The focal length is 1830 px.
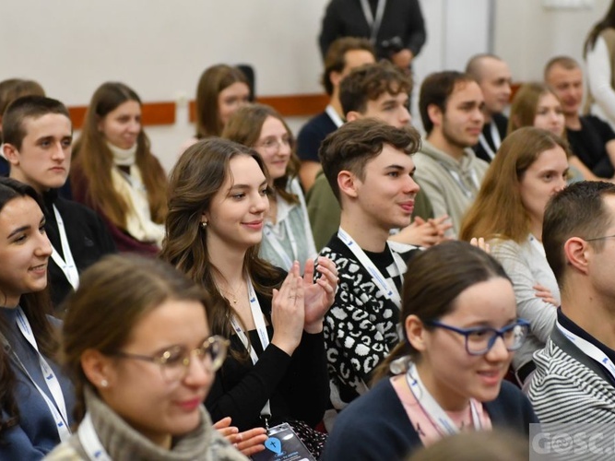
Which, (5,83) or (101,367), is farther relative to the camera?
(5,83)

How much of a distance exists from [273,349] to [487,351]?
1.41 m

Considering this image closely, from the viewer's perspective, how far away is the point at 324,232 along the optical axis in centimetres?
786

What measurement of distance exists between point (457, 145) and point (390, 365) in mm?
5081

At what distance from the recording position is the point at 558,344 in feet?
16.1

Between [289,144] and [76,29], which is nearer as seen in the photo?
[289,144]

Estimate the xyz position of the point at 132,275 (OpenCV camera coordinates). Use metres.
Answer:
(-0.32, 0.08, 3.40)

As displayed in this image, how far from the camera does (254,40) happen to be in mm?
14342

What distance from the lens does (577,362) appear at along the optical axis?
15.6 feet

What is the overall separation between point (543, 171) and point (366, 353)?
1.59 metres

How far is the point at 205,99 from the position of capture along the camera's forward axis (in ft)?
34.6

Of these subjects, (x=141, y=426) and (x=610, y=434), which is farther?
(x=610, y=434)

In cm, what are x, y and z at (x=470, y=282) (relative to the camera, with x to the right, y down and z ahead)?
(34, 11, 381)

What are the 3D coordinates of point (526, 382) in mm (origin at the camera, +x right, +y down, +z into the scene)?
(671, 466, 5628)

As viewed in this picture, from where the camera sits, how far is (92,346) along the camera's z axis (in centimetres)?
334

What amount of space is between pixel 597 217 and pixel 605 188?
0.54 ft

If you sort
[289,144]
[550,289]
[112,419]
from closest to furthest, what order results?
[112,419], [550,289], [289,144]

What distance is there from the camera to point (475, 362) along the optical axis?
12.3ft

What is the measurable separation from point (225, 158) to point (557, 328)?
1.15 m

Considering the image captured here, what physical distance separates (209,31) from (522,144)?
23.5ft

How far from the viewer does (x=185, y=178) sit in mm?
5451

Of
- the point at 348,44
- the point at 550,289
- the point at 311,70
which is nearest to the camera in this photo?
the point at 550,289

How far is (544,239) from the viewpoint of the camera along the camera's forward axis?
5.24m
